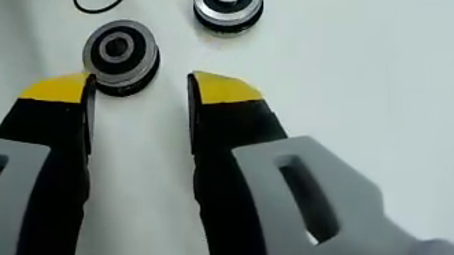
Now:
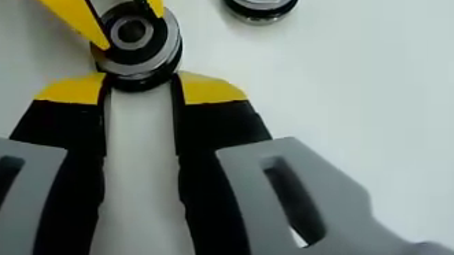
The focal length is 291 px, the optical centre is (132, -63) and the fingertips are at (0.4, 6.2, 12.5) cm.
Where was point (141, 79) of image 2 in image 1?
[125, 86]
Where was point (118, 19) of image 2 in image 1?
[106, 36]
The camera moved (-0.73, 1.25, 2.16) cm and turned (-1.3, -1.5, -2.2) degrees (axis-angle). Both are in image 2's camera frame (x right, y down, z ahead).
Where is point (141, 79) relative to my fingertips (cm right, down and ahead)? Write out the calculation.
Same point in image 1: (125, 86)
Lens distortion: too large to triangulate
Depth by eye ≈ 11.3 cm
Right of the camera ≈ 0.4 cm
Down from the camera ≈ 6.0 cm
Offset = (right, down, depth) − fingertips = (0.4, 6.0, 11.3) − (0.4, 6.2, 12.5) = (0.0, -0.2, -1.2) cm
Between the fingers? yes
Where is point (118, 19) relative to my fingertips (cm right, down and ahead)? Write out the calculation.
Same point in image 1: (106, 36)
Lens distortion: too large to triangulate
Depth by eye ≈ 13.2 cm
Right of the camera = (x − centre x) × depth / focal length = (118 − 132) × 13.2 / 291 = -0.6 cm
Down from the camera = (y − centre y) × depth / focal length = (19 − (-63)) × 13.2 / 291 = 3.7 cm
Offset = (right, down, depth) − fingertips = (-0.6, 3.7, 13.2) − (0.4, 6.2, 12.5) = (-1.0, -2.5, 0.7) cm
Between the fingers? no
